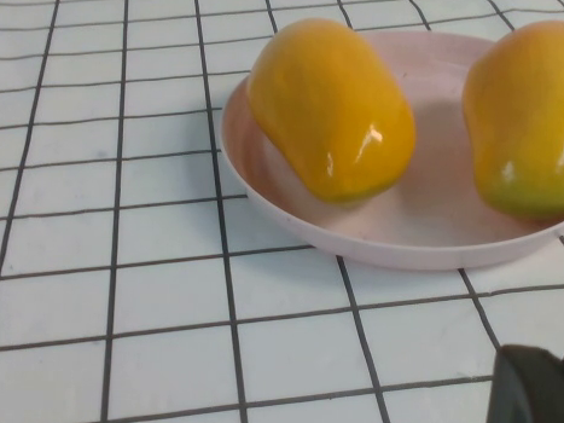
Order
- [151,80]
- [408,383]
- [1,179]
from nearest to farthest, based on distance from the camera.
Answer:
[408,383] < [1,179] < [151,80]

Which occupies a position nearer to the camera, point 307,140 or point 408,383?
point 408,383

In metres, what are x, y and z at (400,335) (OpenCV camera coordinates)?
(0.045, 0.047, 0.277)

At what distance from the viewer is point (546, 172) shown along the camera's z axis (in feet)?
0.948

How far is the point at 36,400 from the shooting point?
0.260 m

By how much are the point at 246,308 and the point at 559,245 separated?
13.5 centimetres

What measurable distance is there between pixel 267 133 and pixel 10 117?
0.160 metres

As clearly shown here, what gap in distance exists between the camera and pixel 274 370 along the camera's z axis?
266 millimetres

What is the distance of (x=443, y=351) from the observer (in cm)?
27.0

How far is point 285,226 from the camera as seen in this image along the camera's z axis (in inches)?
12.26

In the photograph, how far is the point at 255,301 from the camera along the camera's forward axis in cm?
29.3

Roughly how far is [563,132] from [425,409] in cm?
12.2

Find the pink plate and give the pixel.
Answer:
(408,242)

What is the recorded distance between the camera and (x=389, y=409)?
0.825 ft

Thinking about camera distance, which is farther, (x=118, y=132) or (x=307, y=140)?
(x=118, y=132)

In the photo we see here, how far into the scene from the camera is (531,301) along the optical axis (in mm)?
288

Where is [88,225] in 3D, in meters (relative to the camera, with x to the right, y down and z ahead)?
(-0.089, 0.006, 0.333)

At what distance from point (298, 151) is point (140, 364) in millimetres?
110
